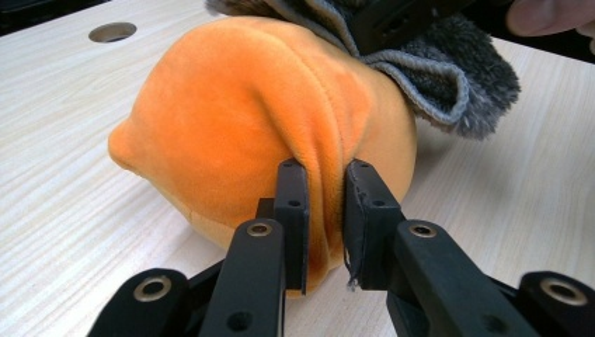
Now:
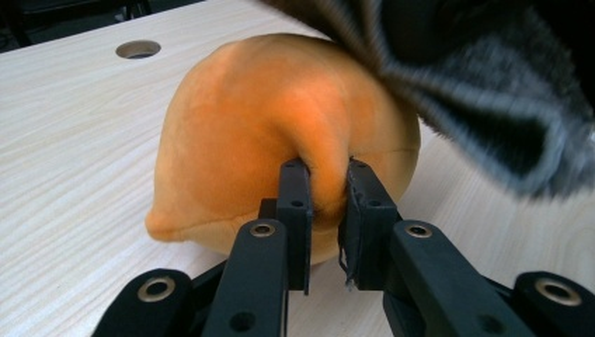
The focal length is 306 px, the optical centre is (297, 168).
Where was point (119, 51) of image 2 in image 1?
[93, 35]
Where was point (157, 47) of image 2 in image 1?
[133, 28]
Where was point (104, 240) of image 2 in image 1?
[82, 232]
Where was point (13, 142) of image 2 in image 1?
out of view
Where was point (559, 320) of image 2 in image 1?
on the gripper
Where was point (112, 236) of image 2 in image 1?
[91, 227]
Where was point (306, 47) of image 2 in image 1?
moved
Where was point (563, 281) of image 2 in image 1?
on the gripper
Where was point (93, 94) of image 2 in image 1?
[66, 82]
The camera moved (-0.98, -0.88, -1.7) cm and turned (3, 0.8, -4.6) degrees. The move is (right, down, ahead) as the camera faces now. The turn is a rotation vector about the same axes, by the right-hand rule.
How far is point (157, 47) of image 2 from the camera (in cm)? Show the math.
Same point in image 1: (133, 28)
Lens distortion: small
Without the rotation = (133, 28) rotated by (-3, -0.8, 4.6) degrees = (142, 33)
Shift in x = 142 - 157 = -15 px
Pixels from centre = 142 - 297 = -155 px
Depth = (focal length × move right - pixels from centre × move ahead) / shift = (306 × (-0.98) - (-155) × (-1.7)) / (-15) = (-299.88 - 263.5) / (-15) = -563.38 / (-15) = 37.6 cm
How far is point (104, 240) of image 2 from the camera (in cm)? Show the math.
Same point in image 1: (82, 232)
Lens distortion: small
Without the rotation = (82, 232) rotated by (-3, -0.8, 4.6) degrees = (68, 232)
Shift in x = 68 - 104 = -36 px
Pixels from centre = 68 - 297 = -229 px
Depth = (focal length × move right - pixels from centre × move ahead) / shift = (306 × (-0.98) - (-229) × (-1.7)) / (-36) = (-299.88 - 389.3) / (-36) = -689.18 / (-36) = 19.1 cm
